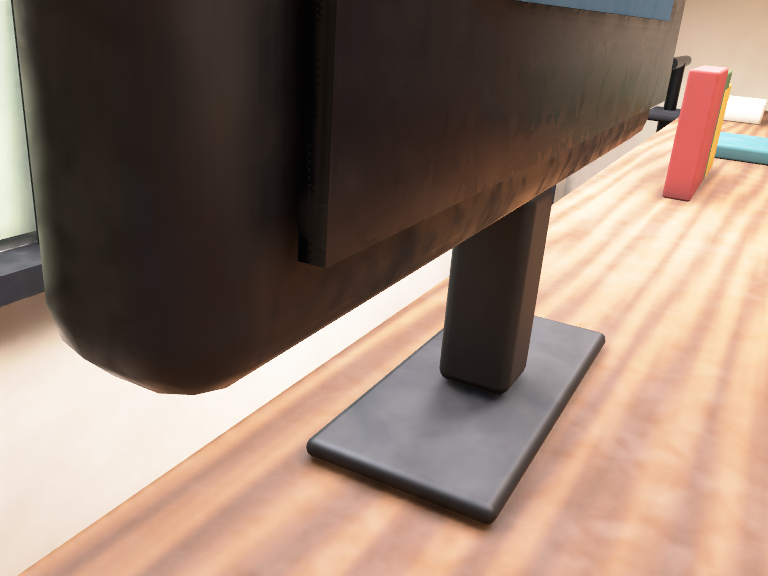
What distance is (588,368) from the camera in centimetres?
63.7

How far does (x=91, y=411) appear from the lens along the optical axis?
1221 millimetres

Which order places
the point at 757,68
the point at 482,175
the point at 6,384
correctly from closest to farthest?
1. the point at 482,175
2. the point at 6,384
3. the point at 757,68

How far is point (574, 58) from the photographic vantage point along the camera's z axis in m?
0.409

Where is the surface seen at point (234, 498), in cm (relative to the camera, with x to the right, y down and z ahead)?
(-9.4, 13.2, 45.1)

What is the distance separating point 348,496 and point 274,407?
12.0 cm

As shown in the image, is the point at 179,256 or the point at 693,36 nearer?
the point at 179,256

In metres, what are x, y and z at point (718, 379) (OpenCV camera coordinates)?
(0.305, 0.083, 0.653)

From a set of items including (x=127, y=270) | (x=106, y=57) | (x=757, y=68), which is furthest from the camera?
(x=757, y=68)

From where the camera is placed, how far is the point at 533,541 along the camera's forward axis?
17.07 inches

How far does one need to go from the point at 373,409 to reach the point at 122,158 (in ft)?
1.224

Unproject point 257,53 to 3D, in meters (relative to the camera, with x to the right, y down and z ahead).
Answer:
(-0.033, -0.062, 0.188)

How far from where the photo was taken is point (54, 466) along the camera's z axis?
1177mm

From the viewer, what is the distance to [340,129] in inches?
8.01

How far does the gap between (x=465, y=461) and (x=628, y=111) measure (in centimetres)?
32.6

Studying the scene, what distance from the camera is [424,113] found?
250 mm

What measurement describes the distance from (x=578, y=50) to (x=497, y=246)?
0.155m

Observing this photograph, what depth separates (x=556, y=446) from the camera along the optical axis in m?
0.532

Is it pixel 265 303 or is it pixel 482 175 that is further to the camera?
pixel 482 175

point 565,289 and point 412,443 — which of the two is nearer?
point 412,443

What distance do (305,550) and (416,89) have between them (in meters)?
0.283

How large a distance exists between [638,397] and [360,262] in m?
0.424

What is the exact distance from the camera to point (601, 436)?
1.801 feet
